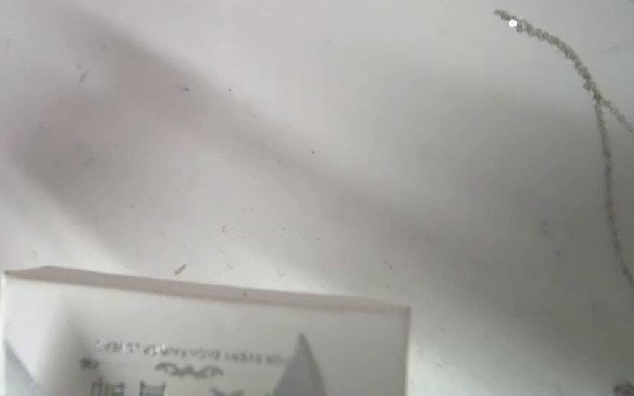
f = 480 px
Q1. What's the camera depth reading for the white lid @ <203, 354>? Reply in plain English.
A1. From the look of it, the white lid @ <203, 354> is 8.1 centimeters from the camera.

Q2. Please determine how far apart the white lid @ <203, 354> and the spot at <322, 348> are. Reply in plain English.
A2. The white lid @ <203, 354> and the spot at <322, 348> are 2.0 centimeters apart.

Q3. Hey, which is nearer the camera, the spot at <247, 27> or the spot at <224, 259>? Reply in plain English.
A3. Measured from the camera, the closer of the spot at <247, 27> and the spot at <224, 259> is the spot at <224, 259>.

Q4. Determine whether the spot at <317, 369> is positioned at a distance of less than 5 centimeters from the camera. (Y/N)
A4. N

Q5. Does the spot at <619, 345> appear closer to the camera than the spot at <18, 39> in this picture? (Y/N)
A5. Y

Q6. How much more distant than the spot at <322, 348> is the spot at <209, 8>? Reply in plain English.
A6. The offset in depth of the spot at <209, 8> relative to the spot at <322, 348> is 21.6 centimeters.

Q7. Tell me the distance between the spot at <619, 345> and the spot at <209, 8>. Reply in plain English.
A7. The direct distance between the spot at <619, 345> and the spot at <209, 8> works out to 25.4 centimeters.

